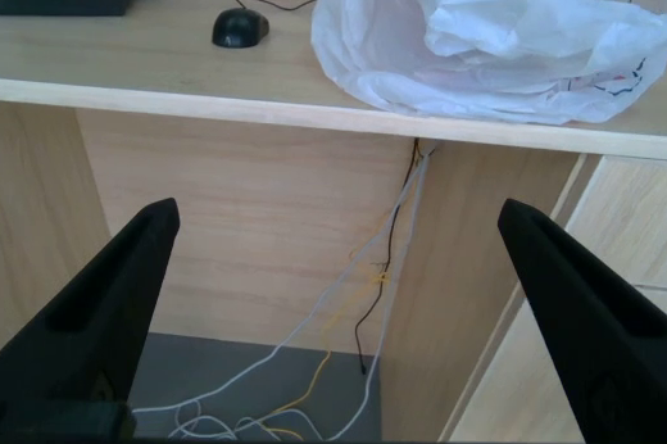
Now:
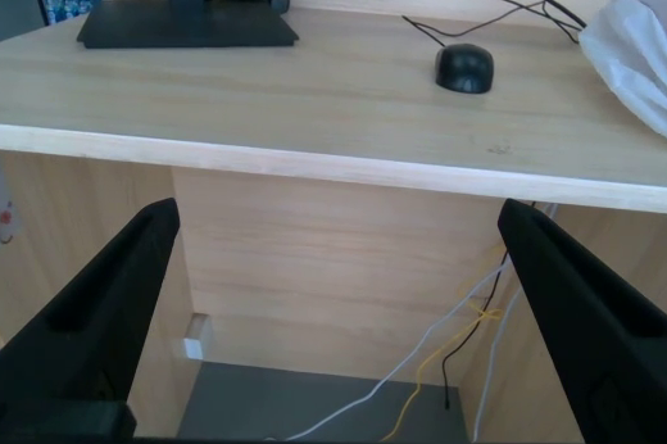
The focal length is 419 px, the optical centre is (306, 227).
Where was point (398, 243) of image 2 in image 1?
[296, 211]
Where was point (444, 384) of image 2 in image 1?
[357, 351]
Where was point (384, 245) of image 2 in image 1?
[283, 214]
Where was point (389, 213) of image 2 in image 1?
[283, 183]
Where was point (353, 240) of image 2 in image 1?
[255, 208]
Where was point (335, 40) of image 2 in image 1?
[168, 14]
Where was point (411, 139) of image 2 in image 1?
[113, 77]
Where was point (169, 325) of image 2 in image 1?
hidden
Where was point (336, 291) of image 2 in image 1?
[248, 258]
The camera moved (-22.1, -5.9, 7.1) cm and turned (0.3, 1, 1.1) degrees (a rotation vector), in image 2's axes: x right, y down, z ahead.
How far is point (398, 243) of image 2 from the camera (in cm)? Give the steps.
In image 1: (296, 211)
Lens distortion: small
With the camera's turn undone = (296, 211) rotated by (-0.3, -1, -1.1) degrees = (288, 213)
Disparity in x = 288 - 398 = -110 px
Pixels from centre = 288 - 306 = -18 px
Depth = (focal length * move right - pixels from centre * move ahead) / disparity = (419 * (-22.1) - (-18) * 7.1) / (-110) = (-9259.9 - (-127.8)) / (-110) = -9132.1 / (-110) = 83.0 cm
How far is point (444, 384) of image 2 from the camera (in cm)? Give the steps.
In image 1: (357, 351)
Lens distortion: small
With the camera's turn undone = (357, 351) rotated by (-0.3, -1, -1.1) degrees = (352, 352)
Disparity in x = 352 - 444 = -92 px
Pixels from centre = 352 - 306 = 46 px
Depth = (focal length * move right - pixels from centre * move ahead) / disparity = (419 * (-22.1) - 46 * 7.1) / (-92) = (-9259.9 - 326.6) / (-92) = -9586.5 / (-92) = 104.2 cm
